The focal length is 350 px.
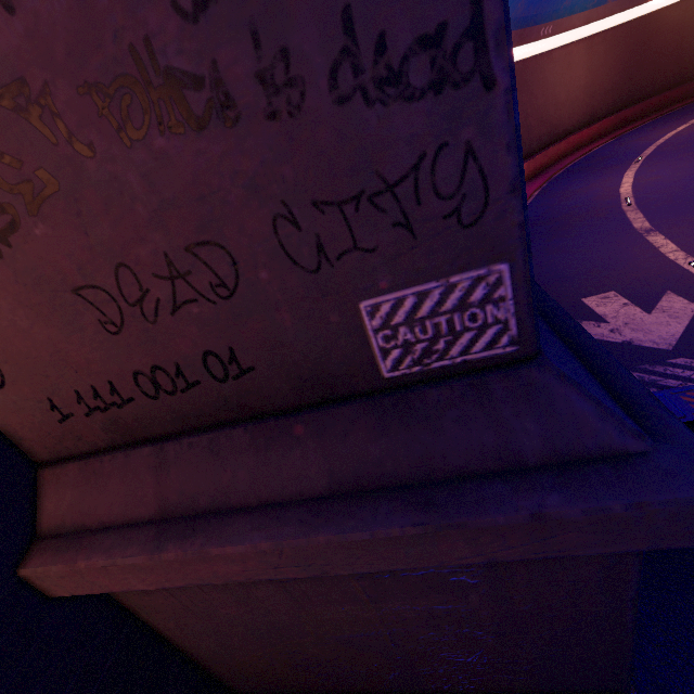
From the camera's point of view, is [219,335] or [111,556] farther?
[111,556]

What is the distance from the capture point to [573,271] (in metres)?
12.6

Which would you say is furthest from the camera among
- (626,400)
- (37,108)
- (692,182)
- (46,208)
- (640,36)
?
(640,36)

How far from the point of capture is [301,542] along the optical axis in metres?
2.37

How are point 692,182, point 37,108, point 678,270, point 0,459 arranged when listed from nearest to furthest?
point 37,108
point 0,459
point 678,270
point 692,182

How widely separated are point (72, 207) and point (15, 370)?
1612 mm

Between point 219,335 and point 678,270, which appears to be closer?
point 219,335

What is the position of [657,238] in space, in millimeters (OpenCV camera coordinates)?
(11310, -3967, 12633)

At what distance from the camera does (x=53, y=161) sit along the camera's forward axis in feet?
6.35

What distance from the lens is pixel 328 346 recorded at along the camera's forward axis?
2375mm

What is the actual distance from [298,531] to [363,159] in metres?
2.37

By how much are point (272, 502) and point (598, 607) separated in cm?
287

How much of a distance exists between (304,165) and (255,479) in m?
2.22

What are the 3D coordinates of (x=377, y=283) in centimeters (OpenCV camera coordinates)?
(19, -39, 211)

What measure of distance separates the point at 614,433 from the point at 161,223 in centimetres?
297

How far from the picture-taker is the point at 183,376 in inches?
104

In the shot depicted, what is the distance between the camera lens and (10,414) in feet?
10.0

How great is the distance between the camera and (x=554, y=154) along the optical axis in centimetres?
2834

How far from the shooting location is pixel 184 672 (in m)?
4.35

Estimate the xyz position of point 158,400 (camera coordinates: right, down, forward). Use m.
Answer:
(-1.52, 0.43, 2.79)

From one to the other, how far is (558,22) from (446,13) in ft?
117

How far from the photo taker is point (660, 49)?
101 feet

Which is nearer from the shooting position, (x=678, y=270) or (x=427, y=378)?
(x=427, y=378)
